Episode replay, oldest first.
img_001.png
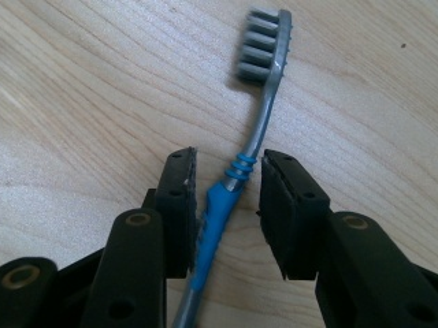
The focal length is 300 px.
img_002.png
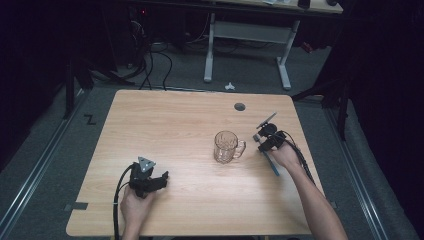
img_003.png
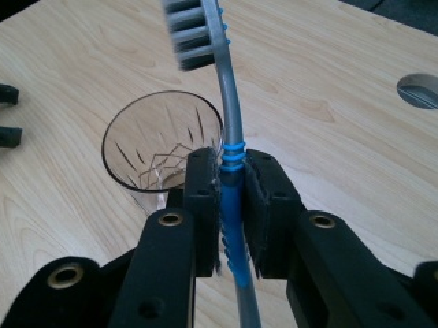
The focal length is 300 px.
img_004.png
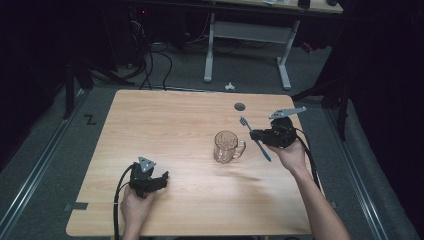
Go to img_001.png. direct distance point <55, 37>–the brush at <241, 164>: 0.08 m
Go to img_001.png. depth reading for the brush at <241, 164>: 0.11 m
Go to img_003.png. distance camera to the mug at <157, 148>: 0.24 m
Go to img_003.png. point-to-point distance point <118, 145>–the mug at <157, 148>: 0.05 m
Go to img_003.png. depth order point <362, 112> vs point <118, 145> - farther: point <362, 112>
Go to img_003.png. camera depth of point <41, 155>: 0.31 m
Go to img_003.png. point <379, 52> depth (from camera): 0.34 m
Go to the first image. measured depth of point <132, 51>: 0.11 m
